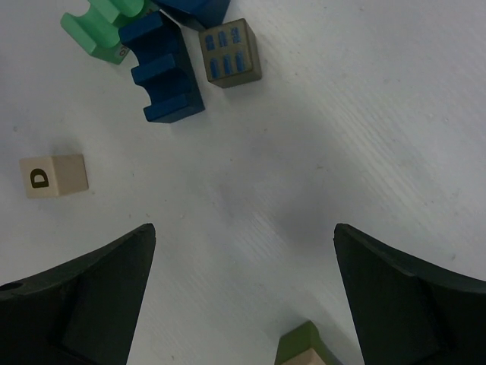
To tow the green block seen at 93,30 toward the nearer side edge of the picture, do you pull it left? Yes
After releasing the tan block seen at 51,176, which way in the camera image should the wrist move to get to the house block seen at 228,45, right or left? Right
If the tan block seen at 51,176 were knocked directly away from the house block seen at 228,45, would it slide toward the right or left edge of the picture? Left
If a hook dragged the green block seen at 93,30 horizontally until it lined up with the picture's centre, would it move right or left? Right
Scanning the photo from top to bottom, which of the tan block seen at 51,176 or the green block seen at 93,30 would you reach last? The tan block
